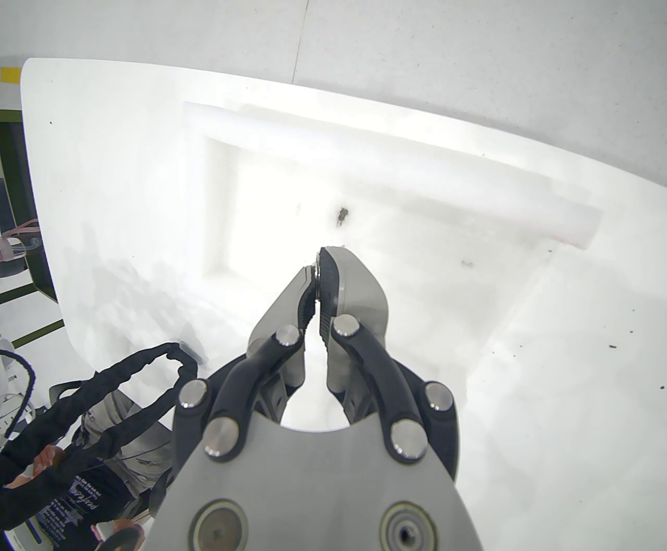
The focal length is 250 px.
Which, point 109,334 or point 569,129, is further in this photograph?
point 569,129

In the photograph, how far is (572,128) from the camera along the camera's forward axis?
1.766 ft

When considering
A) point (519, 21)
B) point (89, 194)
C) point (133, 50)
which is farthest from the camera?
point (133, 50)

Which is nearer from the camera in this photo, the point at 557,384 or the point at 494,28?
the point at 557,384

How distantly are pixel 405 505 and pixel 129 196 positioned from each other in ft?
1.238

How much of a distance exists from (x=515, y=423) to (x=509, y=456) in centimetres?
4.4

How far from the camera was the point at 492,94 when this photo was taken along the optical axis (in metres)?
0.581

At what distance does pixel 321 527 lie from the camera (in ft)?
0.145

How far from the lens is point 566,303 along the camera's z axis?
151 mm

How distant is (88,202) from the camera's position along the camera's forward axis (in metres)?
0.336

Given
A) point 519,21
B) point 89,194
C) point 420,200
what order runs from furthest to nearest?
point 519,21 → point 89,194 → point 420,200

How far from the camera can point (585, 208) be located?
0.100 m

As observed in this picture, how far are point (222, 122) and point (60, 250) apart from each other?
48.2 centimetres

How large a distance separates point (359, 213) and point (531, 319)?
0.141m

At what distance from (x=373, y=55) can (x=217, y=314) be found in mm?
772

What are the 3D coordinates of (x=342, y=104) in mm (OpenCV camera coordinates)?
(14, -113, 170)

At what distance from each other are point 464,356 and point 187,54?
1219mm

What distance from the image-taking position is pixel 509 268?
150 mm

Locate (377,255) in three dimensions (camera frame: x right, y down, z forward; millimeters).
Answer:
(40, -8, 182)

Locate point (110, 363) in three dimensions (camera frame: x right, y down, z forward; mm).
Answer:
(-434, 199, 494)

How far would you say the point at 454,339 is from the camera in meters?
0.183

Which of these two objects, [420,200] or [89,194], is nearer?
[420,200]

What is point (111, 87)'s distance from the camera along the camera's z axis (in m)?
0.250
